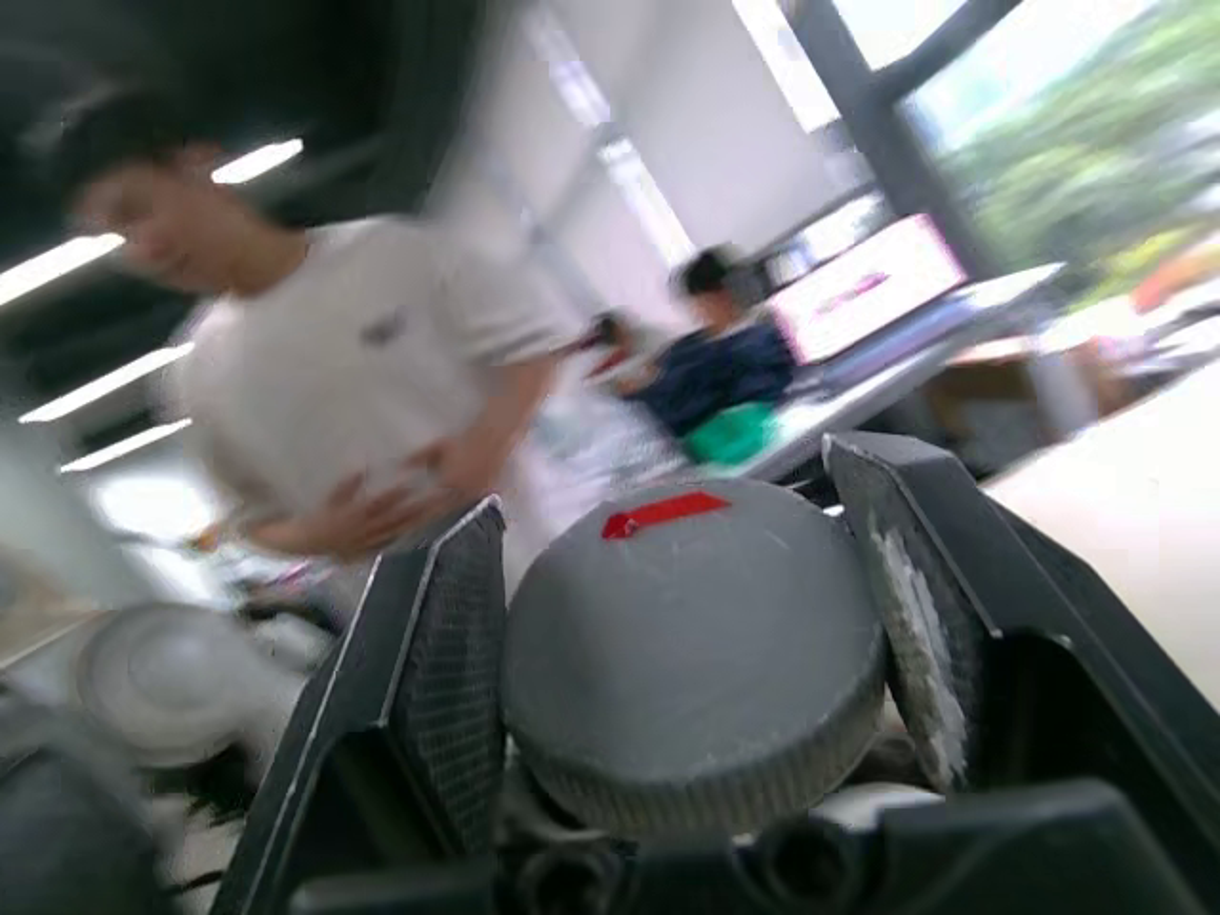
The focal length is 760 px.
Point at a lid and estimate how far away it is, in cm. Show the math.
Position in the image: (691, 650)
Opposite edges: (503, 686), (883, 632)
Span in the image = √((883 - 503)² + (686 - 632)²) = 384 px
Real span ≈ 4.3 cm
Distance from the camera = focal length × real span / span in the image = 760 × 4.3 / 384 = 8.5 cm
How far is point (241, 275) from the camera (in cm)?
99.9
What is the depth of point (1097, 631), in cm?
6.3
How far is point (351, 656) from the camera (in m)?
0.069
